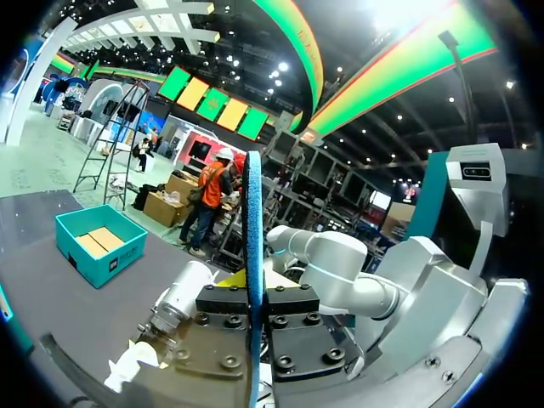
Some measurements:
Straight-line distance, the point at x=290, y=197 to the insole located at x=252, y=256: 2.3 meters.
Depth-wise, of the insole located at x=252, y=256 and the point at x=195, y=138, the nearer is the insole located at x=252, y=256.
From the lens, the point at x=195, y=233 is about 2.5 meters away.
Seen from the camera, the point at x=372, y=250 lies at a depth of 4.4 meters.
The distance between the lens and the point at x=121, y=208 is 2.3 meters.
The camera's distance to the point at x=295, y=216 comes out to 2.5 meters.
When the point at x=383, y=196 and the point at x=290, y=197 are compared by distance to the camera, the closer is the point at x=290, y=197.
